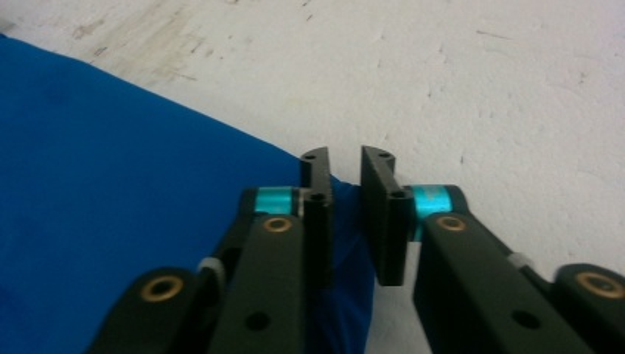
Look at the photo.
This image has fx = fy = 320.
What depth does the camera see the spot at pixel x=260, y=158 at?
Around 4.8in
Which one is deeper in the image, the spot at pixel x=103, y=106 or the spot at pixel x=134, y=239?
The spot at pixel x=103, y=106
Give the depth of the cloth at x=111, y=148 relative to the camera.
Around 5.7in
